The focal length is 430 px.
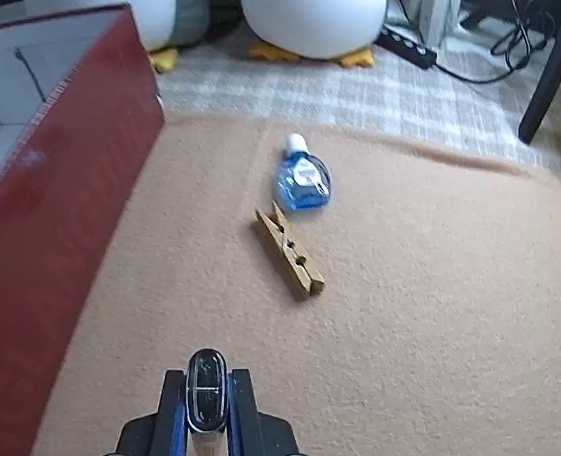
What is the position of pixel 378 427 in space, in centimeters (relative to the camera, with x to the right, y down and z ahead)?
(5.0, 9.3, 18.7)

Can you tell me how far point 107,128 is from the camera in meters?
0.221

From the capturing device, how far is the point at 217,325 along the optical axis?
8.52 inches

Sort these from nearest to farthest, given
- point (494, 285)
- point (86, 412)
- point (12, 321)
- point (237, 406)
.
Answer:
point (237, 406)
point (12, 321)
point (86, 412)
point (494, 285)

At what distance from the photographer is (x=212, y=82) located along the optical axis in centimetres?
33.7

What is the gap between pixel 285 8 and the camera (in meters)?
0.302

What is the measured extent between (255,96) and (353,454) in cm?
25.8

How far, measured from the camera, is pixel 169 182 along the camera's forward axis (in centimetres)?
27.2

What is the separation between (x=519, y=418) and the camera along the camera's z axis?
0.187 metres

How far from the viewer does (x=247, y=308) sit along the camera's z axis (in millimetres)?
223

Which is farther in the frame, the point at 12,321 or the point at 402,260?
the point at 402,260

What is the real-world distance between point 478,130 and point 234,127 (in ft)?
0.621

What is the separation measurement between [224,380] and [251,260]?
5.20 inches

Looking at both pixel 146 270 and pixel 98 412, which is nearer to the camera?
pixel 98 412

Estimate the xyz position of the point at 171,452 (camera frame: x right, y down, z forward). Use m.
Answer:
(-0.021, 0.045, 0.075)

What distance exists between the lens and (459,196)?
10.54 inches

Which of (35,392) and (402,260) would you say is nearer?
(35,392)

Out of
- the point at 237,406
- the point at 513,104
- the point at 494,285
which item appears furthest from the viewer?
the point at 513,104

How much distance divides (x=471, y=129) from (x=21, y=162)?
0.997 ft

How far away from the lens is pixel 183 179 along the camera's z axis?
274 millimetres

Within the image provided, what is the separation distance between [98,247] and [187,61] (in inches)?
8.15

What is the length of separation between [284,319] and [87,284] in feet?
0.366

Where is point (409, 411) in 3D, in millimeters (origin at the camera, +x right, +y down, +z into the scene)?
(67, 88, 192)
